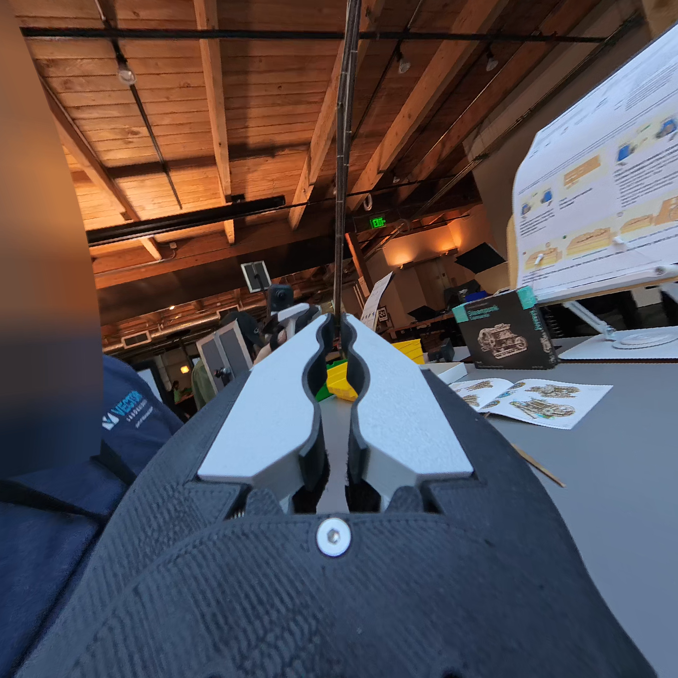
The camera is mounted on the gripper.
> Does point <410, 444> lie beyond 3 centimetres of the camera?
yes
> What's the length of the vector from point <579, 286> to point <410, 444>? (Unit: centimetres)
Looks like 60 centimetres.
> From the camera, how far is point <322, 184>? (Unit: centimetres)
492 centimetres or so.
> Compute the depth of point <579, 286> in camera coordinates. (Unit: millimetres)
Roughly 501 millimetres.
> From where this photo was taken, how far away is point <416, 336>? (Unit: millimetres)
About 3853 millimetres from the camera.
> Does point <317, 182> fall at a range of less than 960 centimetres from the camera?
yes
